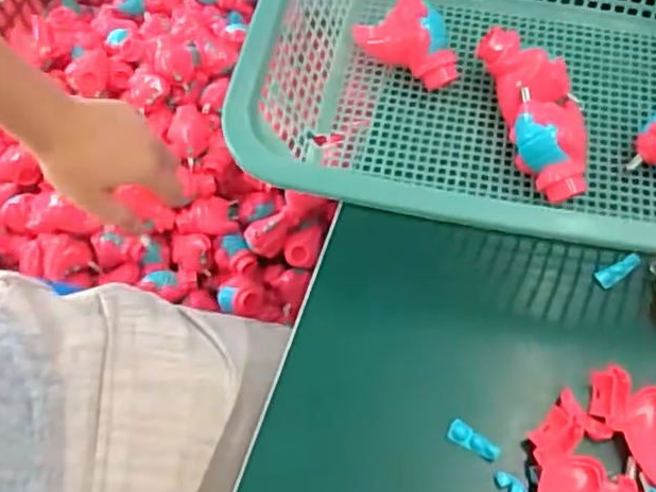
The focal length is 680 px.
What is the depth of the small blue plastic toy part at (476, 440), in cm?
37.5
